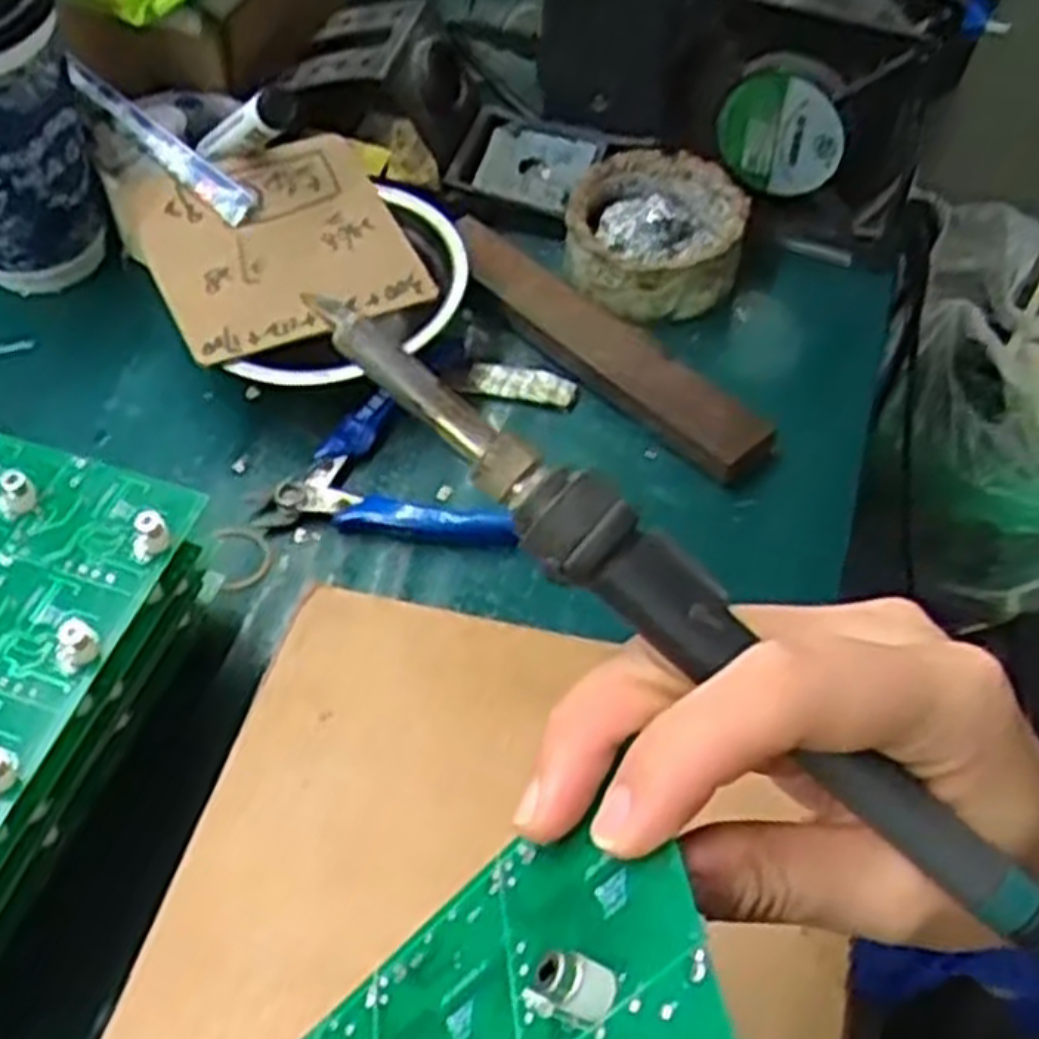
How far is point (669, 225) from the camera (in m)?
0.529
